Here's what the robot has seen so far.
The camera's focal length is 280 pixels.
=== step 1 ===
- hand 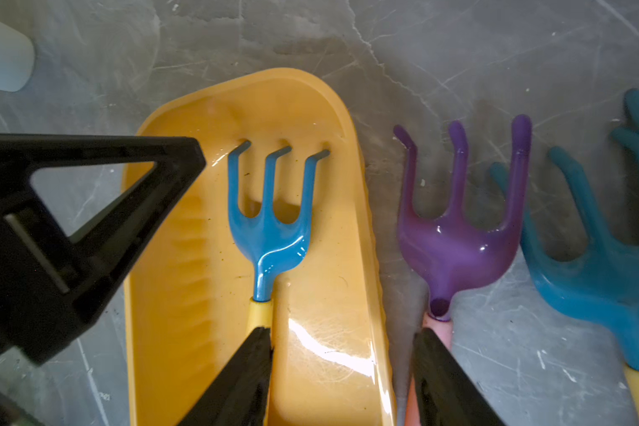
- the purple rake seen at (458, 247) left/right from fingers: right by 7.1 cm
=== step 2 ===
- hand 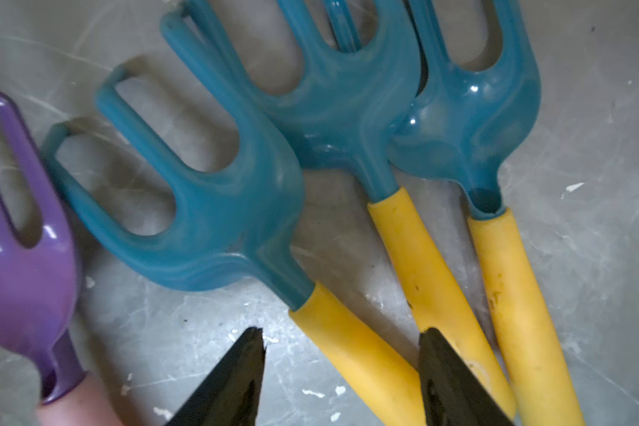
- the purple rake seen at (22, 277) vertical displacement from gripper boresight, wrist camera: up by 1.1 cm
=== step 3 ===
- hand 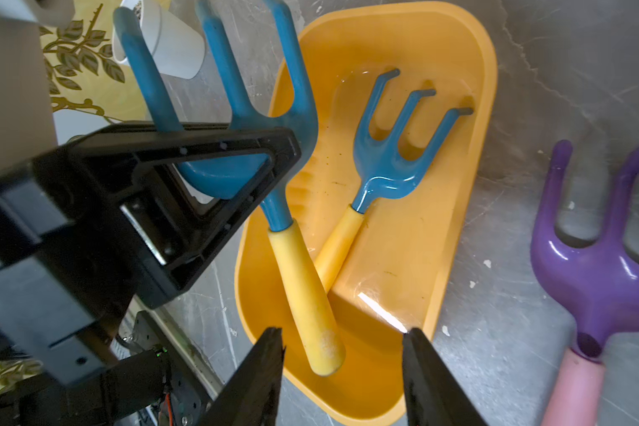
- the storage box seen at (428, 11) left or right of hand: right
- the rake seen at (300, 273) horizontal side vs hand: left
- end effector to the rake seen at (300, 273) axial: 5.3 cm
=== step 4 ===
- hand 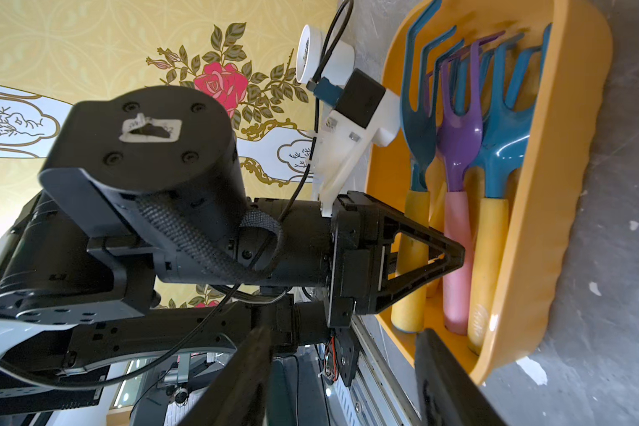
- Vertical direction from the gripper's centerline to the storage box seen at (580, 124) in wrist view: up
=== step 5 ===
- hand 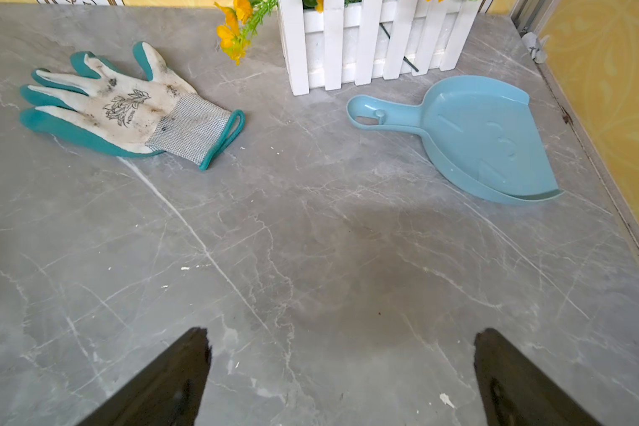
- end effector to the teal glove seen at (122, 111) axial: 21.6 cm
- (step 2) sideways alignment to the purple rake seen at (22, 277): left by 11.9 cm
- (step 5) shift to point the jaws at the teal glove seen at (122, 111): left by 21.6 cm and up by 2.0 cm
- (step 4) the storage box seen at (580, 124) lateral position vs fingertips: right by 12.7 cm
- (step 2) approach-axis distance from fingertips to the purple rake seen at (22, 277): 1.7 cm
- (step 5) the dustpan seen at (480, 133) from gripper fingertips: 26.9 cm
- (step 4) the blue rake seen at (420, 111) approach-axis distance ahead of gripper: 15.2 cm
